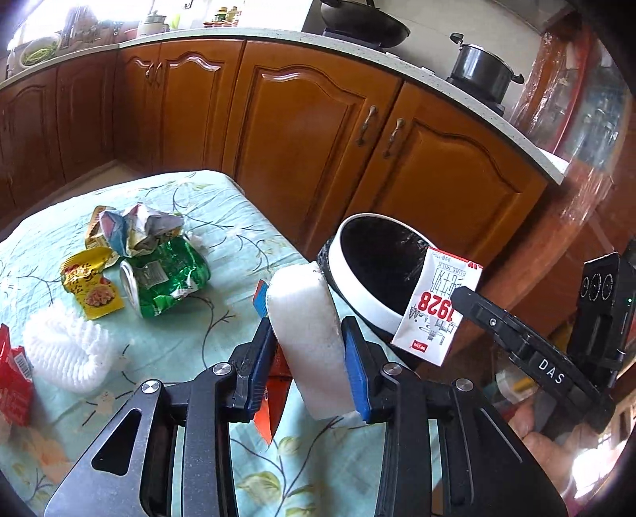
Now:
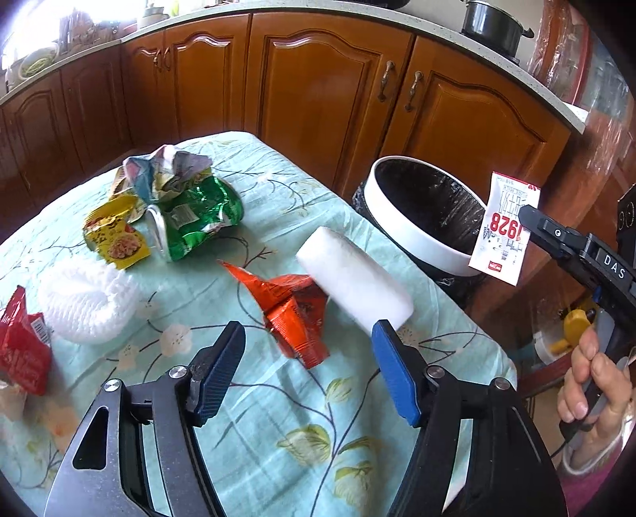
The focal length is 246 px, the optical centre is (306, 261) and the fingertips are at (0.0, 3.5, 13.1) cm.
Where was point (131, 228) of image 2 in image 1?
[105, 280]
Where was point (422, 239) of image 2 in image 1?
[377, 308]
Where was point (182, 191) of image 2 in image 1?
[154, 248]
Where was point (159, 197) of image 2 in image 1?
[132, 255]
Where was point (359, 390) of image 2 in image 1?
[306, 448]
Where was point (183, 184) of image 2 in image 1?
[155, 240]
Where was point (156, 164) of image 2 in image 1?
[130, 221]
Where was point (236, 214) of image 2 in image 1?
[203, 279]
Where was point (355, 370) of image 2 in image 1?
[303, 431]
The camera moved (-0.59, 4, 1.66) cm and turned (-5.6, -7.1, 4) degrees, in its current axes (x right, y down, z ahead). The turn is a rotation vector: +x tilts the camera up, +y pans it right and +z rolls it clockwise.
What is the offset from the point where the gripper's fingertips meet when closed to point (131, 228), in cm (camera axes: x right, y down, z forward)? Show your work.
Same point in image 1: (105, 280)
Lens distortion: too large to triangulate
Depth ≈ 17.0 cm
Right of the camera ≈ -15.0 cm
Down from the camera ≈ -2.8 cm
Offset = (right, down, depth) - fingertips = (-15.0, -2.8, 17.0) - (0.0, 3.5, 13.1) = (-15.0, -6.3, 3.9) cm
Between the fingers? no
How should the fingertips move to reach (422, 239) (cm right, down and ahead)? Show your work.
Same point in image 1: (377, 308)
Lens distortion: too large to triangulate
Depth ≈ 21.4 cm
Right of the camera ≈ 11.0 cm
Down from the camera ≈ -2.1 cm
Offset = (right, down, depth) - fingertips = (11.0, -2.1, 21.4) - (0.0, 3.5, 13.1) = (11.0, -5.6, 8.3) cm
Between the fingers? no
